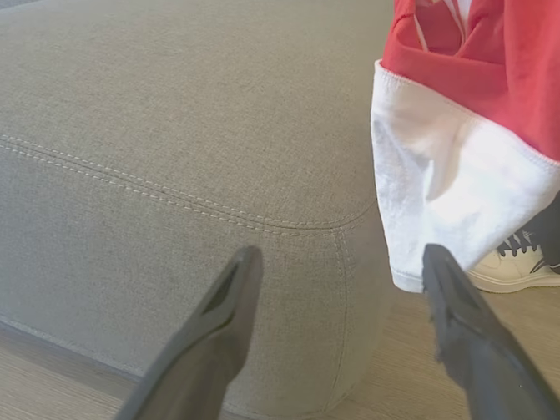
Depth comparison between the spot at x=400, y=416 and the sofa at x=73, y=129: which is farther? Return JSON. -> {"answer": "spot at x=400, y=416"}
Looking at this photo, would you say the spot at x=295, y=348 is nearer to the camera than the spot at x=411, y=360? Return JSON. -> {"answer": true}
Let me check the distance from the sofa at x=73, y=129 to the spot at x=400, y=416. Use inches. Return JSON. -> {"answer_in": 19.9}
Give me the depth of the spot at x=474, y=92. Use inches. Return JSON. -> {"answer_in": 7.5}
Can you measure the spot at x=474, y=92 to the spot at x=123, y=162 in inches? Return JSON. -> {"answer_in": 10.1}
